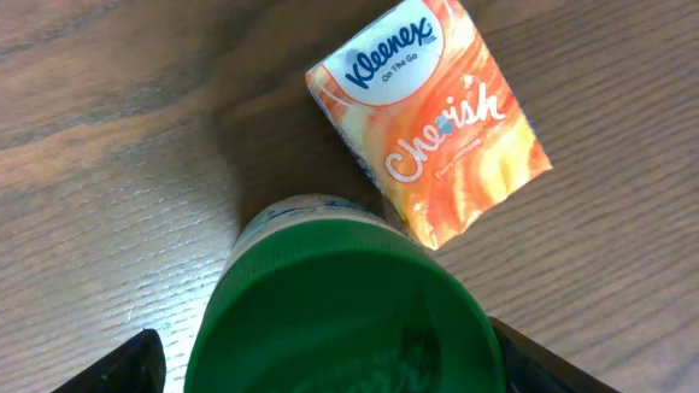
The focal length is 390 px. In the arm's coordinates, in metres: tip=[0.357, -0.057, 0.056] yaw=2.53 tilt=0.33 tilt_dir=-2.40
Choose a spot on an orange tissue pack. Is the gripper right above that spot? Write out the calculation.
Orange tissue pack: at (428, 115)
Spot straight below the gripper: (309, 358)
Gap right in the image ~ 0.041 m
Gap up in the image ~ 0.064 m
Image right, in the arm's axes = (cos(yaw), sin(yaw)) = (cos(2.53), sin(2.53)) = (-0.819, 0.574)
Image up, in the arm's axes = (-sin(yaw), cos(yaw)) = (-0.574, -0.819)
Move = gap right * image right + gap up * image up = 0.041 * (-0.819, 0.574) + 0.064 * (-0.574, -0.819) = (-0.070, -0.029) m
Goal = tip + move = (0.357, -0.057) + (-0.070, -0.029) = (0.287, -0.086) m
Length of the move = sqrt((-0.070)**2 + (-0.029)**2) = 0.076 m
Lined up (within 0.02 m)? 0.076 >= 0.02, so no
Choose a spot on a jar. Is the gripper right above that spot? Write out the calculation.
Jar: at (342, 332)
Spot straight below the gripper: (309, 358)
Gap right in the image ~ 0.005 m
Gap up in the image ~ 0.015 m
Image right, in the arm's axes = (cos(yaw), sin(yaw)) = (cos(2.53), sin(2.53)) = (-0.819, 0.574)
Image up, in the arm's axes = (-sin(yaw), cos(yaw)) = (-0.574, -0.819)
Move = gap right * image right + gap up * image up = 0.005 * (-0.819, 0.574) + 0.015 * (-0.574, -0.819) = (-0.013, -0.009) m
Goal = tip + move = (0.357, -0.057) + (-0.013, -0.009) = (0.344, -0.066) m
Length of the move = sqrt((-0.013)**2 + (-0.009)**2) = 0.016 m
Lined up (within 0.02 m)? 0.016 < 0.02, so yes
